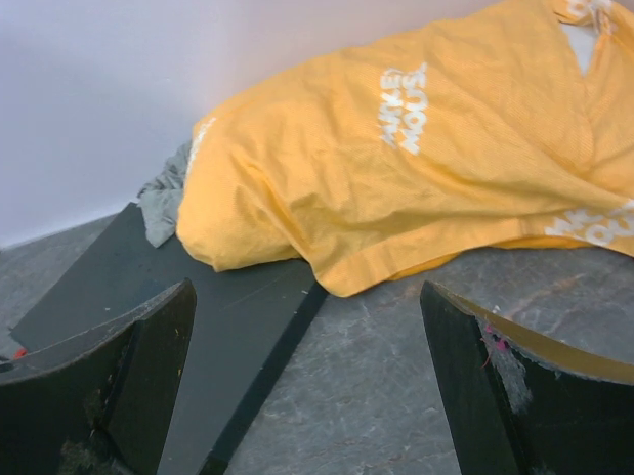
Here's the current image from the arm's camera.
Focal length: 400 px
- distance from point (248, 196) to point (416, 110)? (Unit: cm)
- About 20.9 cm.
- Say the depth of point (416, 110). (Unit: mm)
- About 438 mm.
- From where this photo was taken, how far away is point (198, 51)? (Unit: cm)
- About 60.4 cm.
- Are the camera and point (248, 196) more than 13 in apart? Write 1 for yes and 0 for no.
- 1
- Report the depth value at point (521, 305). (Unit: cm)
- About 43.6 cm.
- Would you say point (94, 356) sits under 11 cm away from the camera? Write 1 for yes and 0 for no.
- 1
